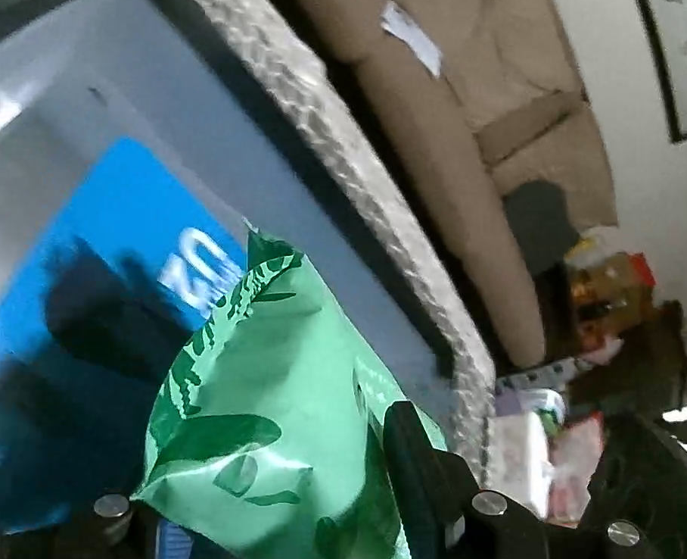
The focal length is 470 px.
Which has the larger depth value, the spot at [45, 35] or the pale wall at [590, 59]? Use a full sentence.
Seen from the camera, of the spot at [45, 35] and the pale wall at [590, 59] the further one is the pale wall at [590, 59].
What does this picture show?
A gripper's dark fingers are around a shiny green packet above a grey bin holding a bright blue item, with a brown sofa and some clutter in the background.
In this picture, how far from the camera is the spot at [574, 288]? Roughly is fine. Use a full sentence.
From the lens, the spot at [574, 288] is about 2073 millimetres away.
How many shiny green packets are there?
One
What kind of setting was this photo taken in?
It was taken indoors, in what looks like a living room.
